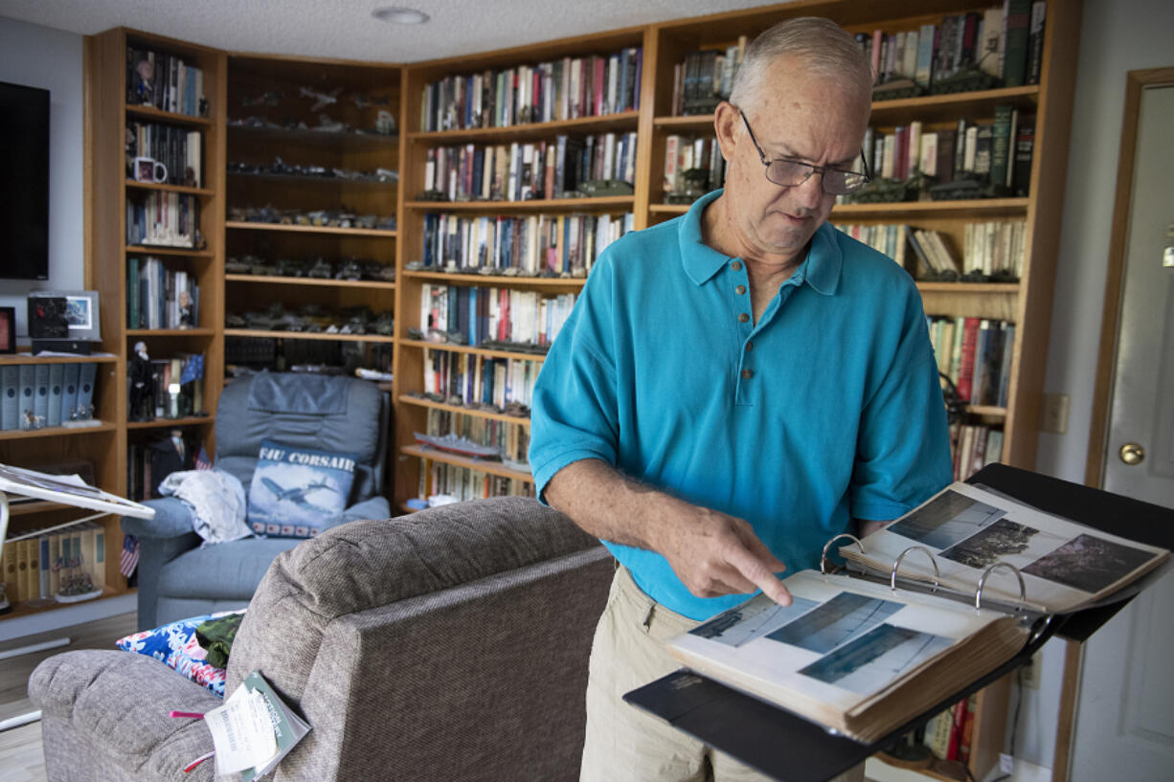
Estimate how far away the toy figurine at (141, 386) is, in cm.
377.5
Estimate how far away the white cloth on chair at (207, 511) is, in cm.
325.6
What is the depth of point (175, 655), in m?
1.869
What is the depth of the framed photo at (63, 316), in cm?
360.5
